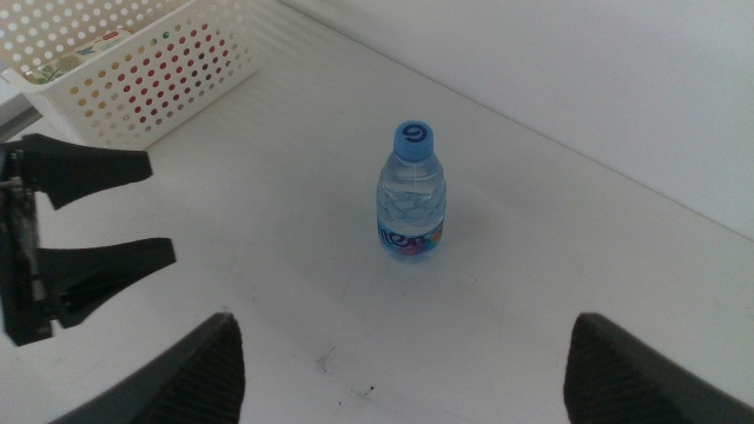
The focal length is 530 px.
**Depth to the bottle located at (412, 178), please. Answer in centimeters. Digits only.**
45

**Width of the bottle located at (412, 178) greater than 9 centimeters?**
No.

